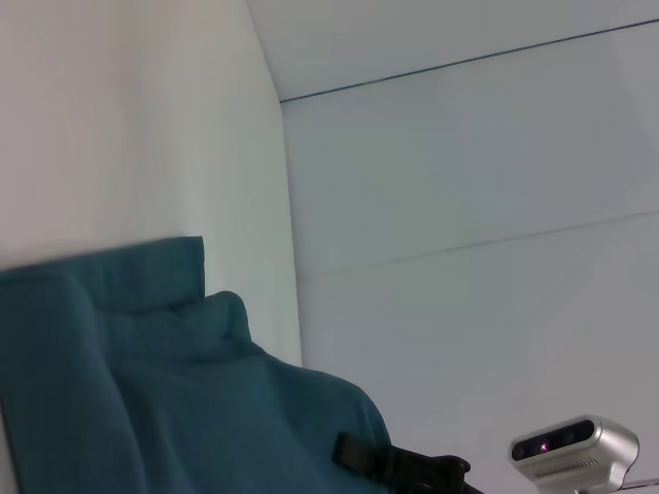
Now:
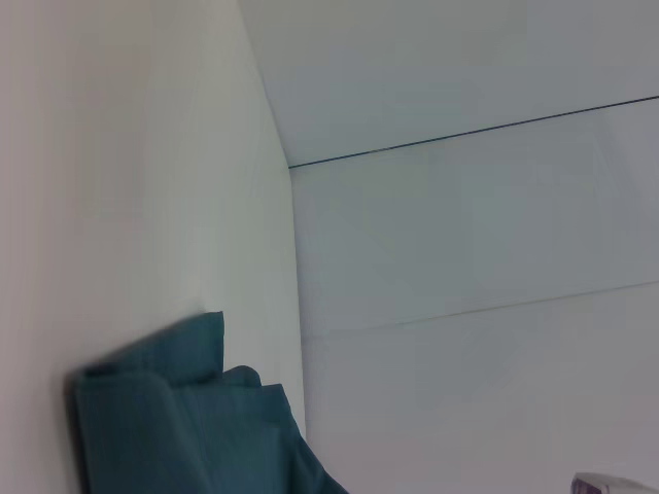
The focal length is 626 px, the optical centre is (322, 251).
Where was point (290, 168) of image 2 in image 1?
[282, 102]
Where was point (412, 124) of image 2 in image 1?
[408, 52]
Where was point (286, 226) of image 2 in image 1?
[279, 162]
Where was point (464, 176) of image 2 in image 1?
[462, 107]
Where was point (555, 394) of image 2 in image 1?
[552, 325]
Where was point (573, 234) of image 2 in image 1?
[572, 164]
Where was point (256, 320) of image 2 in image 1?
[249, 256]
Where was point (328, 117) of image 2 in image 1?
[320, 47]
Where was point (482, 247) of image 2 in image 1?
[480, 180]
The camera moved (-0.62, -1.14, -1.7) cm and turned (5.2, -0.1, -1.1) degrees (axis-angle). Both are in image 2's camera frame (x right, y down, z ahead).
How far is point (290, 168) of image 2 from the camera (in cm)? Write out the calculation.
Match in image 1: (282, 102)
Lens distortion: small
Corrected for the turn = (282, 102) rotated by (-5.2, 0.1, 1.1) degrees = (286, 160)
Shift in y = 160 - 168 = -8 px, too small to triangulate
Depth ≈ 121.1 cm
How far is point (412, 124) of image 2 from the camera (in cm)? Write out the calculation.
Match in image 1: (408, 52)
Lens distortion: small
Corrected for the turn = (408, 52) rotated by (-5.2, 0.1, 1.1) degrees = (410, 115)
Shift in y = 115 - 124 = -9 px, too small to triangulate
Depth ≈ 114.8 cm
